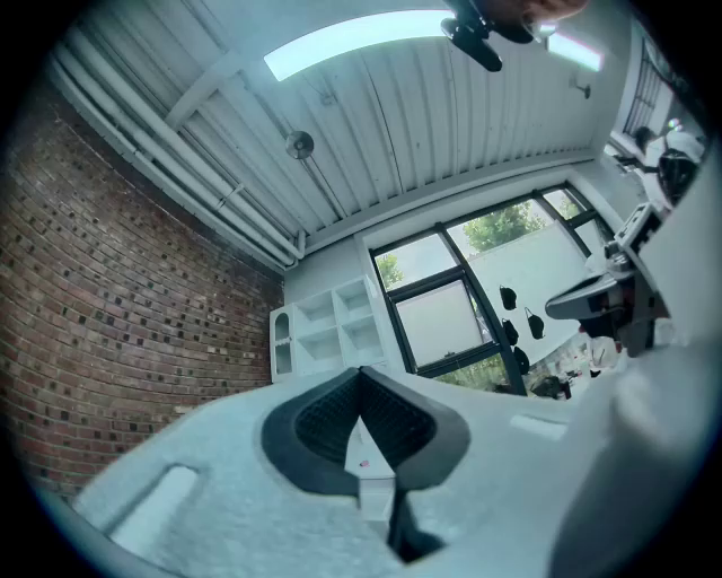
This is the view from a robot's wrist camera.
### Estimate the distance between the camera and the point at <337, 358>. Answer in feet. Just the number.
4.5

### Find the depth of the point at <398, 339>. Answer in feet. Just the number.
5.3

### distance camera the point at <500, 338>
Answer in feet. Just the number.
4.1

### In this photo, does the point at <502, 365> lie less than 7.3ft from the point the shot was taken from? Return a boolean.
true

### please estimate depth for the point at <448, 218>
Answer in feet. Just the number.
6.4

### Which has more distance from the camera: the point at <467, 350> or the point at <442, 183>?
point at <442, 183>

